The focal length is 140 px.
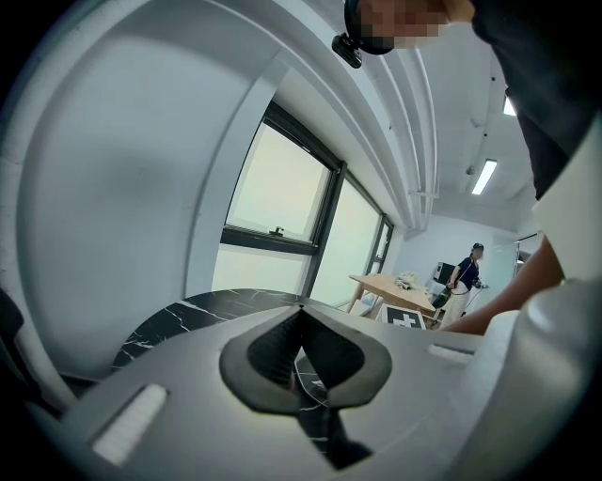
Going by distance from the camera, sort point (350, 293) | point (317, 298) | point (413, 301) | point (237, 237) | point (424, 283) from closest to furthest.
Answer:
point (237, 237) < point (413, 301) < point (317, 298) < point (350, 293) < point (424, 283)

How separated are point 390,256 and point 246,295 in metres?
3.47

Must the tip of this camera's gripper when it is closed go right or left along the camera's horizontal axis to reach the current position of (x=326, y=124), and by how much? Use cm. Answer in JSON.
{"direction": "right", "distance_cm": 17.8}

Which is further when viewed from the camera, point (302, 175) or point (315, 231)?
point (315, 231)

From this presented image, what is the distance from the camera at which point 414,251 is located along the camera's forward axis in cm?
317.2

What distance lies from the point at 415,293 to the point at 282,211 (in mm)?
1522

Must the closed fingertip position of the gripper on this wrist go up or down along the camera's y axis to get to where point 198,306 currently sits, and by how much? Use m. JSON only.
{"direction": "down", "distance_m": 0.164}

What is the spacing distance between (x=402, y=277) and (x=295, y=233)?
1335 millimetres

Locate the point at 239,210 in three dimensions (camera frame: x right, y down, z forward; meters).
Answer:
(-0.379, -0.163, 0.841)

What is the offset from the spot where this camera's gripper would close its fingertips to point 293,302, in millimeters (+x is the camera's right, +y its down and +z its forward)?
(-39, 234, 480)

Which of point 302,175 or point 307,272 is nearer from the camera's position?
point 302,175

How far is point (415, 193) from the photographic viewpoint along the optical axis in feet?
5.30

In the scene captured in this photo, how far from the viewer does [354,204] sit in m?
1.71

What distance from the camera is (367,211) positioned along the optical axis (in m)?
2.02

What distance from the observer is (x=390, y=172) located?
147.7cm

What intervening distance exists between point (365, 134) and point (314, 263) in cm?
123.2

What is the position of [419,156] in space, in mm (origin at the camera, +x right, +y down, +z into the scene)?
(1184, -798, 1041)

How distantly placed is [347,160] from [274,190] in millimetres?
781

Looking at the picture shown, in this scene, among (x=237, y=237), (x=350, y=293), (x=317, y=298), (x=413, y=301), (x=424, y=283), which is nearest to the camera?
(x=237, y=237)

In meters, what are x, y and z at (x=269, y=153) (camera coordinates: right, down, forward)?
(-0.206, -0.565, 0.869)

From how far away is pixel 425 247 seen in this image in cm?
301.7

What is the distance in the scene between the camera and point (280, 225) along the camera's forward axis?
1.08 meters

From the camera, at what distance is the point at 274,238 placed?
3.182 feet

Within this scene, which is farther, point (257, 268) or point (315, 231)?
point (315, 231)

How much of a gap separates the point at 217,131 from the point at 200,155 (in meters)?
0.10

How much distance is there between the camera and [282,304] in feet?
1.78

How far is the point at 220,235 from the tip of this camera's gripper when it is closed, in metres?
0.45
